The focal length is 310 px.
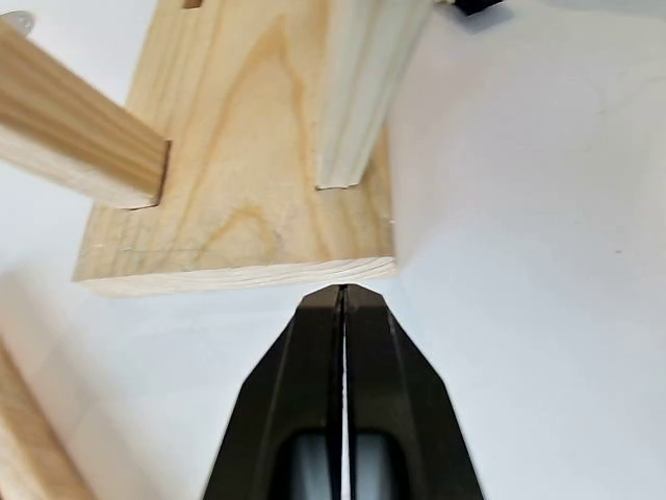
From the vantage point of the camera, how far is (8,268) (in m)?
0.163

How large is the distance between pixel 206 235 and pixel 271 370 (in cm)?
9.0

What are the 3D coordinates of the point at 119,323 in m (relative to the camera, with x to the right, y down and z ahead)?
(-0.103, 0.024, 0.148)

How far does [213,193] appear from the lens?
0.139 metres

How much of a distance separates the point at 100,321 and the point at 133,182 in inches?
2.71

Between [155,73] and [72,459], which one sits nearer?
[72,459]

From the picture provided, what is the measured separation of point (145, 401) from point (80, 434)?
0.030 m

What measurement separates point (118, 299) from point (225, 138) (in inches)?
3.64

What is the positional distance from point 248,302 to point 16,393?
10.7cm

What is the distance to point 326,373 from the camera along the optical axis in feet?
0.202

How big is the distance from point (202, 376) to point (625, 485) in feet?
0.551

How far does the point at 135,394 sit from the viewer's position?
13.7 centimetres

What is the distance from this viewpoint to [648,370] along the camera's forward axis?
124mm

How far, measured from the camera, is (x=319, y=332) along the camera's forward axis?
0.070m

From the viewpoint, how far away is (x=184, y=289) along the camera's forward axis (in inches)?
5.71

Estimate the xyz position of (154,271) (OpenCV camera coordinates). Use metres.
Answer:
(-0.079, 0.000, 0.134)

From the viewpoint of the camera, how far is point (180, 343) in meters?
0.142

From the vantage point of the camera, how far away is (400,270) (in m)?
0.144

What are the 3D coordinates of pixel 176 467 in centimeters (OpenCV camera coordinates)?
(-6.5, 7.8, 12.6)

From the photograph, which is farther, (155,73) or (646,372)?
(155,73)

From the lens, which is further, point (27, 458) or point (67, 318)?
point (67, 318)
